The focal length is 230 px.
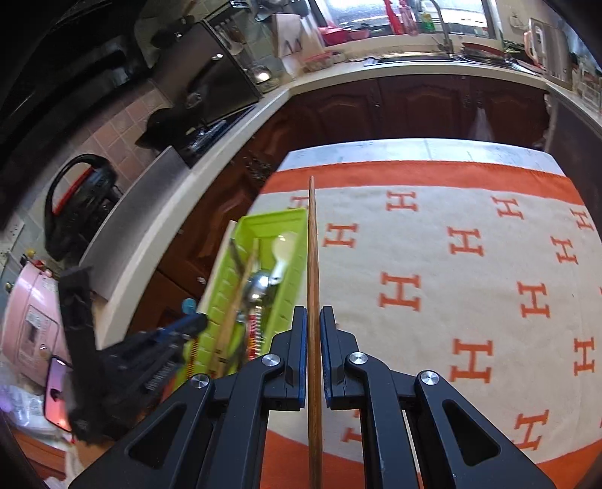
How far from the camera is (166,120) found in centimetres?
49.8

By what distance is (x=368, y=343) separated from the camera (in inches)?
8.92

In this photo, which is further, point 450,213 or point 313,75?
point 313,75

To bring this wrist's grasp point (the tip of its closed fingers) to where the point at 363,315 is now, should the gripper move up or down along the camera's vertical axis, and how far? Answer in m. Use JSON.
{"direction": "down", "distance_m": 0.027}

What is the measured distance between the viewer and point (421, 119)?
70.5 cm

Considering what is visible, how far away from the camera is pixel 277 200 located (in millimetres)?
432

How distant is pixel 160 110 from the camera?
2.417 feet

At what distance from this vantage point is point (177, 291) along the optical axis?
42.3 centimetres

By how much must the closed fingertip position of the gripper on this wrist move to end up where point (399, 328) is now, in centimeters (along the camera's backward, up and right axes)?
(-9.4, -3.8, 9.2)

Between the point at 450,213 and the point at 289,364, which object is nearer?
the point at 289,364

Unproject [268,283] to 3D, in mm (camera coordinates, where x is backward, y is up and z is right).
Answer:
(-290, -32, -55)

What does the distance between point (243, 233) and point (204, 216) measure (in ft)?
0.651

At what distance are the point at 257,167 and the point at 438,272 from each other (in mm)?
589

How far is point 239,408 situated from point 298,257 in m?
0.242

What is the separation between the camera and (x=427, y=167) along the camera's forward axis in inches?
13.68

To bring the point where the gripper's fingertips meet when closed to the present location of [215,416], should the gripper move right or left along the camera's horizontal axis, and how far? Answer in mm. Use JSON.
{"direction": "left", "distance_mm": 34}

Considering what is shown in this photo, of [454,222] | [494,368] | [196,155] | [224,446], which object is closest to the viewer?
[224,446]

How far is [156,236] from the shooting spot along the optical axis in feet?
1.171

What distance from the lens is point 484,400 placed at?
0.467ft

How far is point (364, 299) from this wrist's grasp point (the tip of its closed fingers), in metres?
0.142

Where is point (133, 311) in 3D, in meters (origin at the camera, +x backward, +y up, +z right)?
(-0.311, -0.094, -0.316)

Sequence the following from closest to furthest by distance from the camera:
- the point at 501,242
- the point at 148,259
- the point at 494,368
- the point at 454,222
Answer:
the point at 494,368 < the point at 501,242 < the point at 454,222 < the point at 148,259

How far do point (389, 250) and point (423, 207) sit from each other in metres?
0.092

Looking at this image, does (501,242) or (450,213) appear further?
(450,213)

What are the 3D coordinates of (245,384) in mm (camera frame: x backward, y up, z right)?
(-64, -41, -21)

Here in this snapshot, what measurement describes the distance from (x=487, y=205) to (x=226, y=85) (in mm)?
931

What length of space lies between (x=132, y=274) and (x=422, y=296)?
1.455ft
